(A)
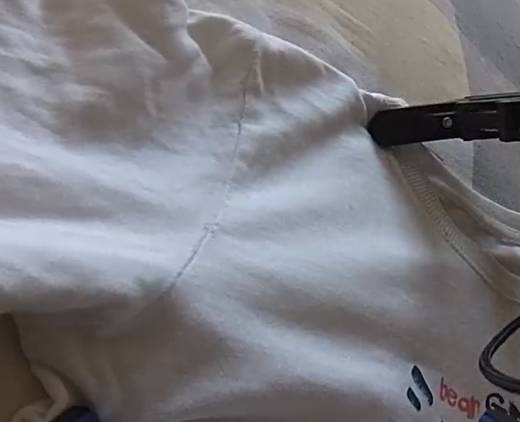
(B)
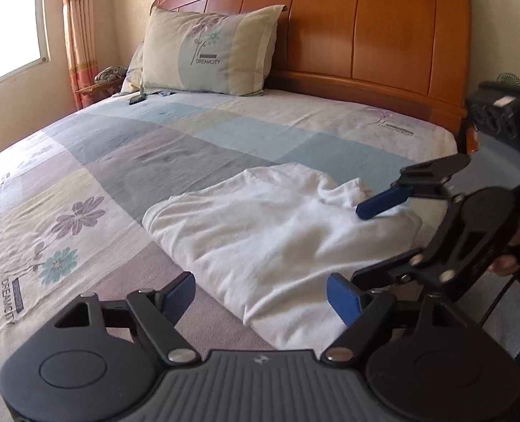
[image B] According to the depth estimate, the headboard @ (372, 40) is 65.0cm from the camera.
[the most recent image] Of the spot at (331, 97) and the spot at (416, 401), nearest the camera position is the spot at (416, 401).
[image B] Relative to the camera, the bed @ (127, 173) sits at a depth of 46.1cm.
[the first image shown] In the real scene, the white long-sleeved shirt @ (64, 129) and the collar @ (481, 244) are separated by 22.7cm, point to point.
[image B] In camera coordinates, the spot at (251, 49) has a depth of 77.2cm.
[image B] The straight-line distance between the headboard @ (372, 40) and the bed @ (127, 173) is 77.2cm.
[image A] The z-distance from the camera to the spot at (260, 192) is 20.9cm.
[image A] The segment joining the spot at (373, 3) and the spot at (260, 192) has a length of 19.7cm.
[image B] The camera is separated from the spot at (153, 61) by 94.3cm.
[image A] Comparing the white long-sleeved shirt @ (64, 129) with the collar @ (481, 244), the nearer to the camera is the white long-sleeved shirt.
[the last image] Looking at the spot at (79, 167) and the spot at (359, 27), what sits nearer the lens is the spot at (79, 167).
